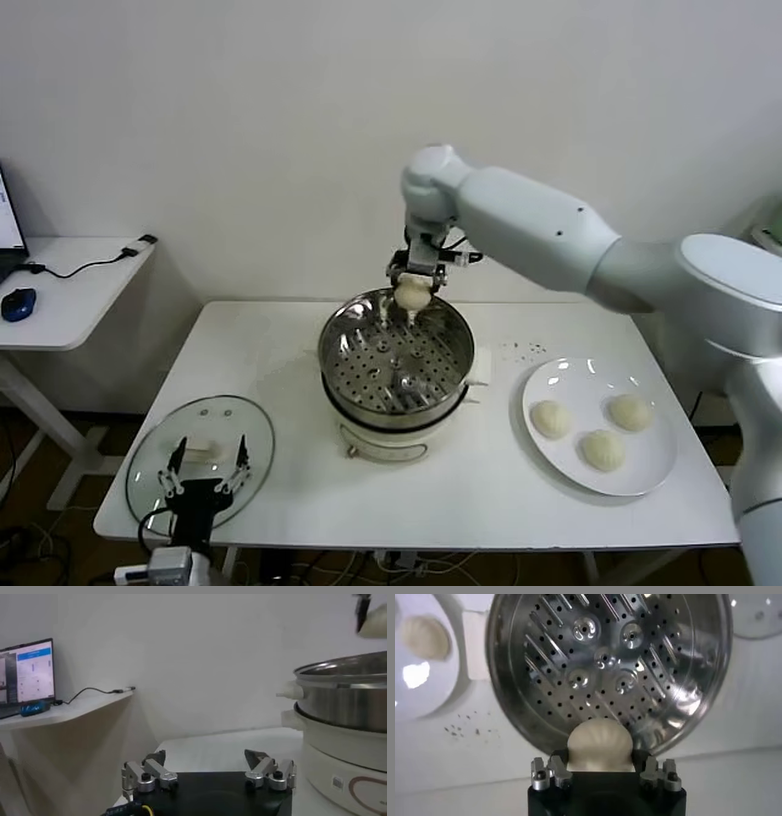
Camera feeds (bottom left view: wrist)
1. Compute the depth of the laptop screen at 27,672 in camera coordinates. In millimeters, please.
approximately 742mm
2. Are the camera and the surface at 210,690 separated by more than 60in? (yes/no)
no
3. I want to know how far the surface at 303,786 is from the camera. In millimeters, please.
approximately 388mm
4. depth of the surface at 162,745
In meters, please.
approximately 0.714m
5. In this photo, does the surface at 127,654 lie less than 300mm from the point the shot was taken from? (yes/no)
no
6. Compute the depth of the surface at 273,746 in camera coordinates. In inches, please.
approximately 22.3in
